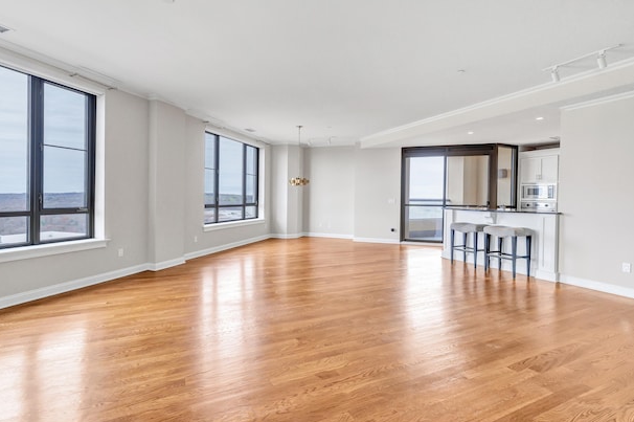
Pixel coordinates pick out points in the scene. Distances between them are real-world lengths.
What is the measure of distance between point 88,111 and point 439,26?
4.62 metres

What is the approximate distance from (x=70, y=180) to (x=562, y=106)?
6803 mm

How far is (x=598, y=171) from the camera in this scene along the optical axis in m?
4.90

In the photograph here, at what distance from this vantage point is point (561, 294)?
464cm

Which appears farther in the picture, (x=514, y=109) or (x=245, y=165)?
(x=245, y=165)

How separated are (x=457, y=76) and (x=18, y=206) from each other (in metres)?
5.53

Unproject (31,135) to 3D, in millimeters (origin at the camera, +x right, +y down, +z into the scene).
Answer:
(-3363, -888, 4201)

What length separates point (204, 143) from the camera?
7.38 metres

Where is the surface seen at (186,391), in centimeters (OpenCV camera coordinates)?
(-82, 114, 224)

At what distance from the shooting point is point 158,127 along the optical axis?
229 inches

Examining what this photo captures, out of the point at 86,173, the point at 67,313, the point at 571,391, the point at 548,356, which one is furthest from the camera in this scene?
the point at 86,173

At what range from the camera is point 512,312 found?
3.89 meters

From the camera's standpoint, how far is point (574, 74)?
4455 mm

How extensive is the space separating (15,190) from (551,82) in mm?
6703

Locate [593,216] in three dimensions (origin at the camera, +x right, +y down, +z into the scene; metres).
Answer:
(3.82, 0.07, 4.95)

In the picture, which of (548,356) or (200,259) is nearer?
(548,356)

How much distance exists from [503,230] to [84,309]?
19.3 ft

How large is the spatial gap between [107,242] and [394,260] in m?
5.02

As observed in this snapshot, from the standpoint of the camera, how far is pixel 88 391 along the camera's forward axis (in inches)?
87.5

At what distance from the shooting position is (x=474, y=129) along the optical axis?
6.74m

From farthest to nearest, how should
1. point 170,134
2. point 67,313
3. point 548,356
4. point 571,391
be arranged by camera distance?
1. point 170,134
2. point 67,313
3. point 548,356
4. point 571,391

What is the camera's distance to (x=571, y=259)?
5.19 metres
